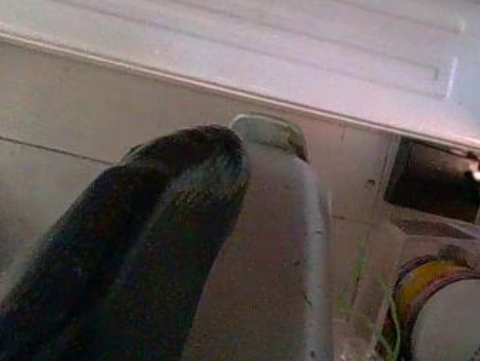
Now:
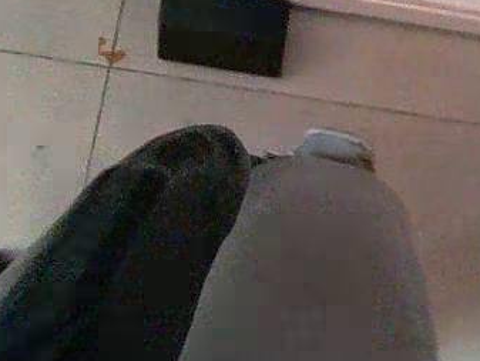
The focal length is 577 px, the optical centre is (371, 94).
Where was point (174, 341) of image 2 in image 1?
on the gripper
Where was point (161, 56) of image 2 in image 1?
out of view
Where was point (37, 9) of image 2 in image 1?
out of view
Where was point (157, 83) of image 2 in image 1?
out of view
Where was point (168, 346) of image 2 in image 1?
on the gripper
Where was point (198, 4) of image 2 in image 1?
out of view
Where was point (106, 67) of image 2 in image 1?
out of view
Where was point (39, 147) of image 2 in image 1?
out of view
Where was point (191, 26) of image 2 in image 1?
out of view
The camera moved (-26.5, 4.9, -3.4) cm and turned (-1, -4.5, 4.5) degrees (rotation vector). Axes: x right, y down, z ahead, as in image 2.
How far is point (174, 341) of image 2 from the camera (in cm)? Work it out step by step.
In image 1: it moves with the camera, so can't triangulate
Depth ≈ 7.8 cm
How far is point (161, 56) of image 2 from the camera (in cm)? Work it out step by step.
In image 1: out of view, so can't triangulate
Depth ≈ 58.1 cm
